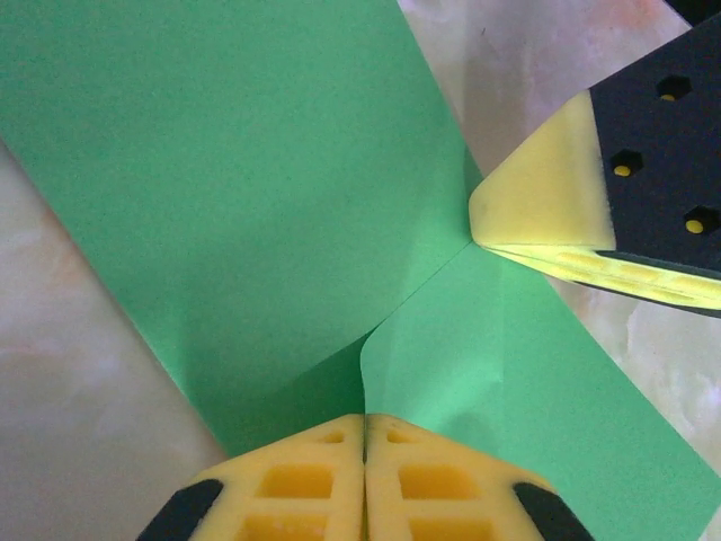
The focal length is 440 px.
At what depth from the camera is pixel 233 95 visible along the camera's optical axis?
0.098 meters

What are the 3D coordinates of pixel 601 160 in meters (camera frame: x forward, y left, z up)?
(0.090, -0.049, 0.023)

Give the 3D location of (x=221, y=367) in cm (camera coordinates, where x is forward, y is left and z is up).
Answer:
(8.6, 2.7, -1.9)

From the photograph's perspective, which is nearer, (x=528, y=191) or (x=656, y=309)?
(x=528, y=191)

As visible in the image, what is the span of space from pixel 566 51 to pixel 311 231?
130mm

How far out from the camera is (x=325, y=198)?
0.104 meters

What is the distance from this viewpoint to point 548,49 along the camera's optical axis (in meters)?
0.158

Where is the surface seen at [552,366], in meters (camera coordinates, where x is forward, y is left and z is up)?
(0.128, -0.056, -0.028)

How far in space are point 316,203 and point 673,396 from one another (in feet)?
0.482

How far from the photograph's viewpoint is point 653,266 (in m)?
0.089

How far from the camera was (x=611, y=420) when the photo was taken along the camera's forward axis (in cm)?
13.6

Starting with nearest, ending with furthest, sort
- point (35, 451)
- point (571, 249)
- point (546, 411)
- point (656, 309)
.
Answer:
point (35, 451), point (571, 249), point (546, 411), point (656, 309)

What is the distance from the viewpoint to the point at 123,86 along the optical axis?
3.43 inches

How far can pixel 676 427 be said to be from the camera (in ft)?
0.507

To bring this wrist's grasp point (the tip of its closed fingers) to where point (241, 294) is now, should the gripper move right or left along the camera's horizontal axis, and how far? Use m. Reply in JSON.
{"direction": "left", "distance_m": 0.026}

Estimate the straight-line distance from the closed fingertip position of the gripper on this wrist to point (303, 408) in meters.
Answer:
0.013

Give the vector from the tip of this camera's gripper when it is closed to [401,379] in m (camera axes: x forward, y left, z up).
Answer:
(0.008, -0.008, 0.004)

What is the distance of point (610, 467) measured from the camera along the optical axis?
0.432 ft

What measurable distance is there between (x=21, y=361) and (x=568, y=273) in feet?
0.407

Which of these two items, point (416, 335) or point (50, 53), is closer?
point (50, 53)

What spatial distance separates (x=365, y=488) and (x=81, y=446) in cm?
4.9

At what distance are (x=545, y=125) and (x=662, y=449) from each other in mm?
119

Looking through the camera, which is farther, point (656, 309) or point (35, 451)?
point (656, 309)

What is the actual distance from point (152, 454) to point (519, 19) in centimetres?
17.0

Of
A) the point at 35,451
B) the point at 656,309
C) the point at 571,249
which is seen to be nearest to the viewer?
the point at 35,451

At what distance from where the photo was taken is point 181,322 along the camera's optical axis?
0.277ft

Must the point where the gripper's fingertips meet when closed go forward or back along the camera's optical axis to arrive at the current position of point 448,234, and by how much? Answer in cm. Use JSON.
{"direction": "forward", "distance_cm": 2.5}
